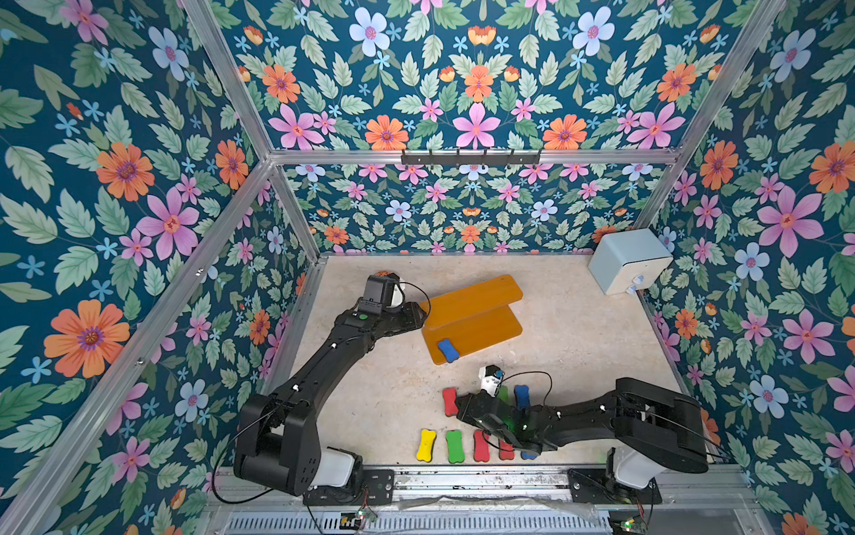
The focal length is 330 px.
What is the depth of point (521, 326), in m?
1.036
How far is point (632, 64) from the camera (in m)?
0.784
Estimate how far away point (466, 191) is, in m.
1.070
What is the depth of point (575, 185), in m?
1.042
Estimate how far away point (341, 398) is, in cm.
89.3
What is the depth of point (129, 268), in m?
0.576
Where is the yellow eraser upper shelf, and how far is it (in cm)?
(427, 438), 81.2 cm
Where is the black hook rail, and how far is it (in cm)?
(431, 159), 93.6 cm
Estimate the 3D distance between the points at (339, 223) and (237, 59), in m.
0.512
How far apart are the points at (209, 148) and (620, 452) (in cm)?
110.4
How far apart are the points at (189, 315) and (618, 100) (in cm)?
115.1
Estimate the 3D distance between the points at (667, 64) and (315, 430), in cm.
106.8
